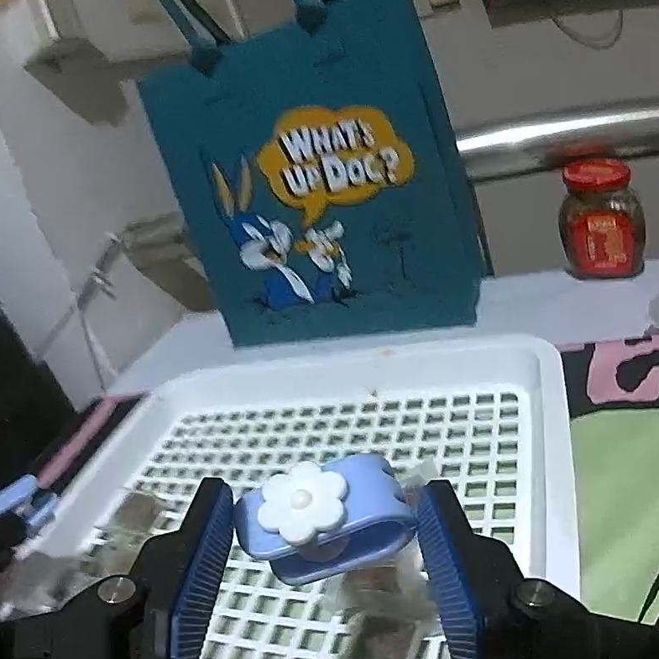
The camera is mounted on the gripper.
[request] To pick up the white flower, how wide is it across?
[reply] Looks like 2.2 cm.
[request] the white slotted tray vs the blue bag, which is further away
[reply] That's the blue bag.
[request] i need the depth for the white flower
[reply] It's roughly 11.4 cm from the lens.
